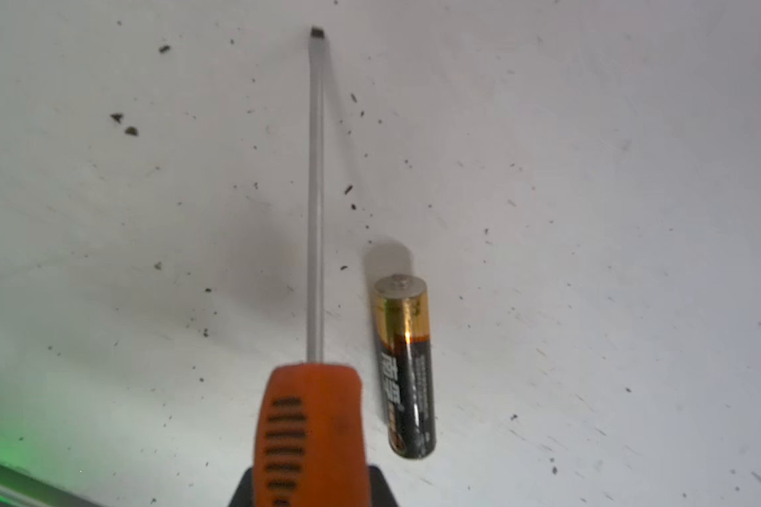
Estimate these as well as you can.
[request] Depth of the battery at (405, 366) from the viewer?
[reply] 12.3 cm
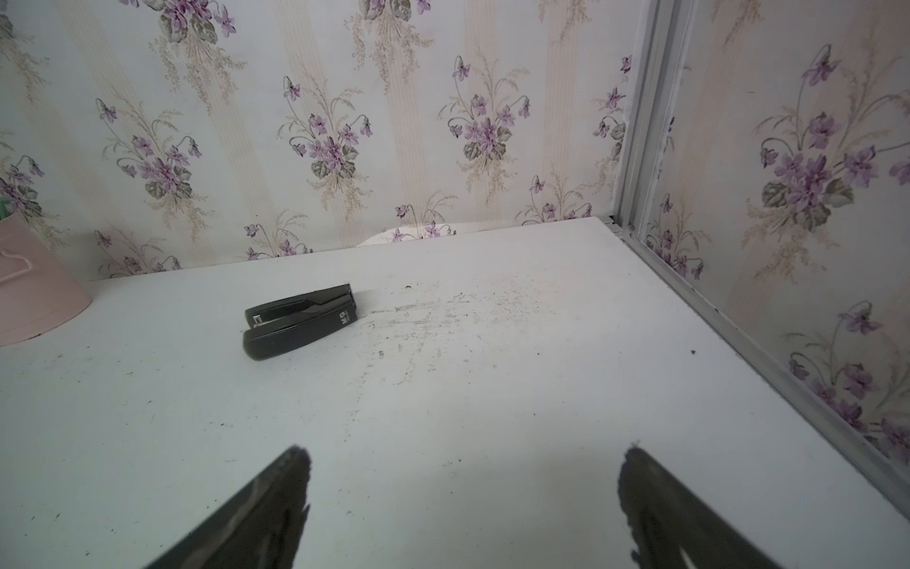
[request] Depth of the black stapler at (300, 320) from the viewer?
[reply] 30.6 cm
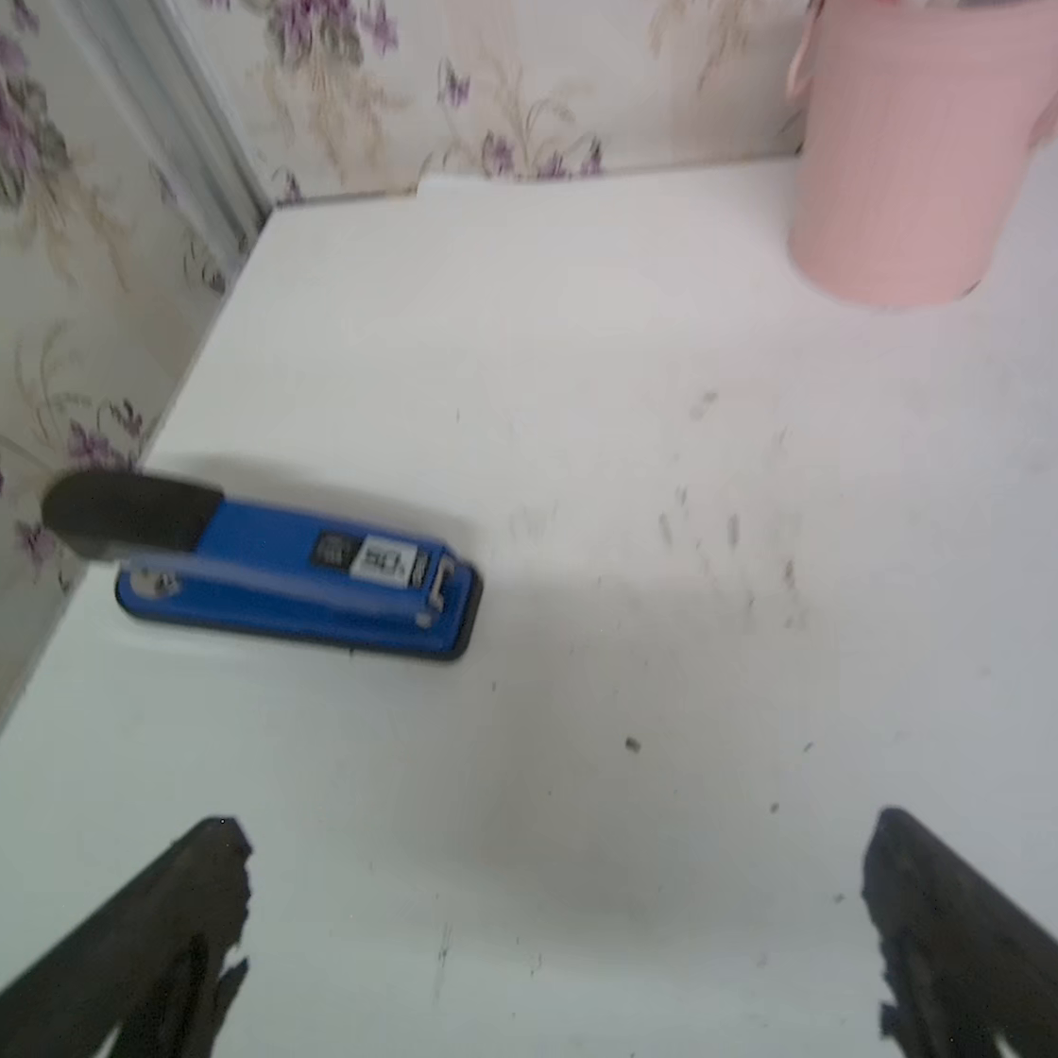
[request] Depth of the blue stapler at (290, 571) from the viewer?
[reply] 21.1 cm
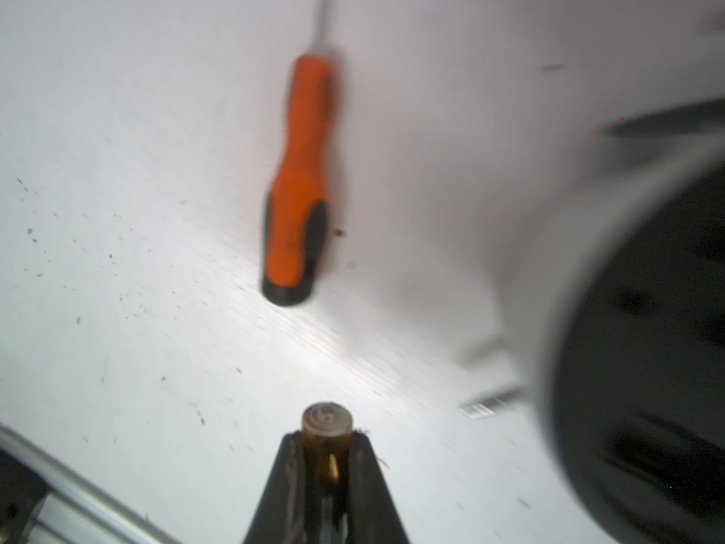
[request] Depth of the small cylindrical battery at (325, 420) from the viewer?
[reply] 7.9 cm
